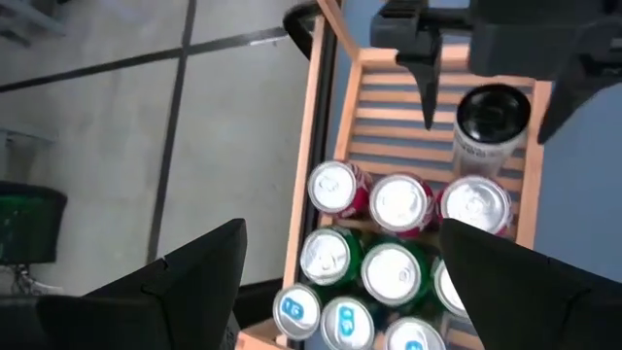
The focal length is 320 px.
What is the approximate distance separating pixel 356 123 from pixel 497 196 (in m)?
0.24

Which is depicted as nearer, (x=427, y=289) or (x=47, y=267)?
(x=427, y=289)

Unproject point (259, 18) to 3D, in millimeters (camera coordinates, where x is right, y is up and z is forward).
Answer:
(-294, 857, 1683)

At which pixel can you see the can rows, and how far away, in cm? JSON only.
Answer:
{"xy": [390, 242], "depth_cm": 30.2}

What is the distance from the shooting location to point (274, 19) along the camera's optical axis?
163.9 cm

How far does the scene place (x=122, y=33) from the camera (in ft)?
7.03

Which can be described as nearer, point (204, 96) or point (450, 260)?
point (450, 260)

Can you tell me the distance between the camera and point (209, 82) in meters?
1.74

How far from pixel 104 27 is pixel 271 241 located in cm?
208.0

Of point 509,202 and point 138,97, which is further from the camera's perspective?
point 138,97

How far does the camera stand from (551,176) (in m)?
0.36

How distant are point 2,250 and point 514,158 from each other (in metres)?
2.53

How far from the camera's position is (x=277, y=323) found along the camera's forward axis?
12.36 inches

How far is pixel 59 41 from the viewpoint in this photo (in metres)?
2.45

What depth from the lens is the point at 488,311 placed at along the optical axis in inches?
3.20

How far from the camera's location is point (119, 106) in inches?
79.19

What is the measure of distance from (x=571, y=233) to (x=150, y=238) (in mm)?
1834

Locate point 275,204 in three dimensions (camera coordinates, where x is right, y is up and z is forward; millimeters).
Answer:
(-175, -121, 1443)
